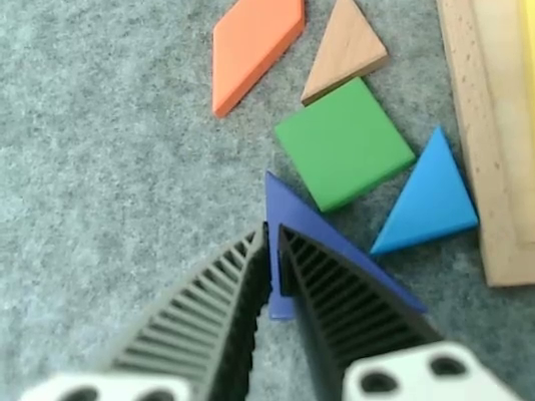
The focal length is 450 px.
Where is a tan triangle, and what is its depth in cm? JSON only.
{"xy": [343, 49], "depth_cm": 16.2}
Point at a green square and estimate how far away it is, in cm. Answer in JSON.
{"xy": [343, 143], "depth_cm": 14.9}
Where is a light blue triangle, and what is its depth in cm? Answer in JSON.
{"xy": [430, 199], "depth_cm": 13.7}
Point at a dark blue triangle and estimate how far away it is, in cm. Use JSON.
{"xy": [289, 208], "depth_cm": 14.3}
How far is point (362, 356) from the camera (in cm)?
7.8
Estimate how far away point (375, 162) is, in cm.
14.6
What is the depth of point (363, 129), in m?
0.149
